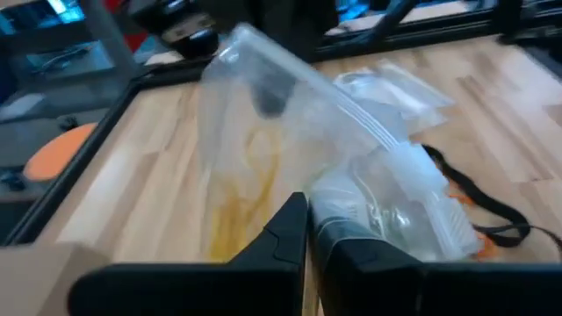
Query: Tell me the distance from the viewpoint to the spot at pixel (278,82). (Unit: cm) Roughly is fine.
Result: about 15cm
Query: I'd like the distance from the camera to the spot at pixel (76,181). (Unit: cm) Roughly is fine.
Result: about 44cm
Query: Which sits closer to the camera, the spot at pixel (464,183) or the spot at pixel (50,93), in this frame?
Result: the spot at pixel (464,183)
Query: Need the closer of the spot at pixel (74,22) and the spot at pixel (112,288) to the camera.
Result: the spot at pixel (112,288)
Query: What's the camera depth reading for the spot at pixel (29,191) in cm? Roughly is fine.
Result: about 179cm
